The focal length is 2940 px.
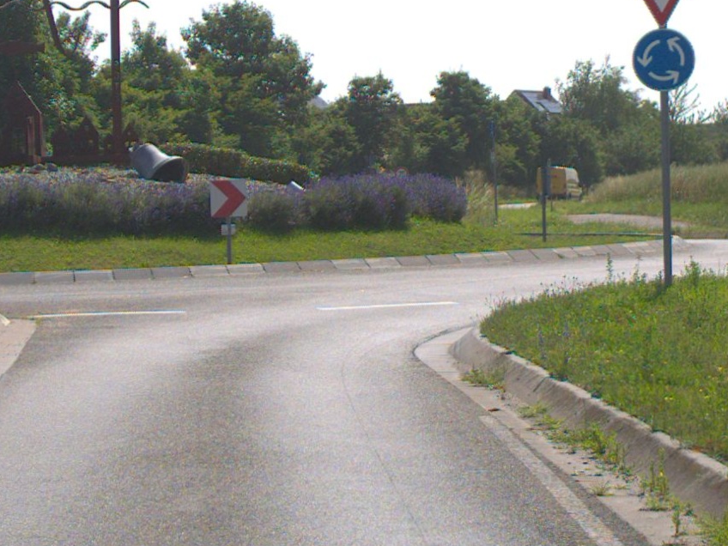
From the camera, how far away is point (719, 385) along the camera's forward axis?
652 inches

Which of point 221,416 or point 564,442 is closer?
point 564,442

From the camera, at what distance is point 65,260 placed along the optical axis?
41.2m

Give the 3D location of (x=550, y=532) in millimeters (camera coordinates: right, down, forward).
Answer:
(712, 983, 11259)

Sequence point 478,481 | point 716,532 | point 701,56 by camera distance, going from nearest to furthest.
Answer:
point 716,532 → point 478,481 → point 701,56

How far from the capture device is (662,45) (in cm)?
2798

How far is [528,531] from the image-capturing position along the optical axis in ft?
36.9

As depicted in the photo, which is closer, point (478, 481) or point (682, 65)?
point (478, 481)

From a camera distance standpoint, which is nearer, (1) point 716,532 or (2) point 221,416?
(1) point 716,532

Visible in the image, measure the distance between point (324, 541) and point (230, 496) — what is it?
1.66 metres

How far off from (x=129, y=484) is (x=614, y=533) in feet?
8.81

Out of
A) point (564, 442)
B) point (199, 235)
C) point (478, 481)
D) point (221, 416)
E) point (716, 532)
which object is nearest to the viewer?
point (716, 532)

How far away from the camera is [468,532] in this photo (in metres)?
11.4

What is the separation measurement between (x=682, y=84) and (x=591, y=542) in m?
17.7

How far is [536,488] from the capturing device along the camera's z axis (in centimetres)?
1261

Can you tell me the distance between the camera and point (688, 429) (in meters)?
14.7

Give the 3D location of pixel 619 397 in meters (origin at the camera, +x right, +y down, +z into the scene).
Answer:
(1.46, 0.70, 16.88)

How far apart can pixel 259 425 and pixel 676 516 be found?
18.3 feet

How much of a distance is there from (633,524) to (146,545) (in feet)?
6.36

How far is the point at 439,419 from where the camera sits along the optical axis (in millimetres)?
17180

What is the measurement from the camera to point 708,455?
13.7 meters

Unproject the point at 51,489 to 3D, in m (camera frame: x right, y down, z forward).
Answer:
(-1.40, 0.97, 13.21)

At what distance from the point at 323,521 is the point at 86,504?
48.1 inches
